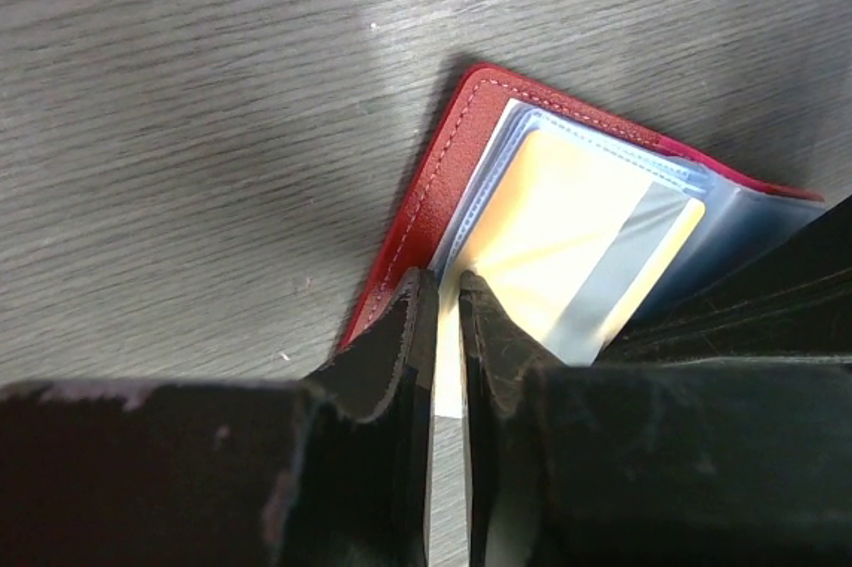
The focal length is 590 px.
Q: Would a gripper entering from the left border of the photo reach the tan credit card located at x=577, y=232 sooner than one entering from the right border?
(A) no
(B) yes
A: (A) no
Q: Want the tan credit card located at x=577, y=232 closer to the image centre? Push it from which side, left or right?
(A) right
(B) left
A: (A) right
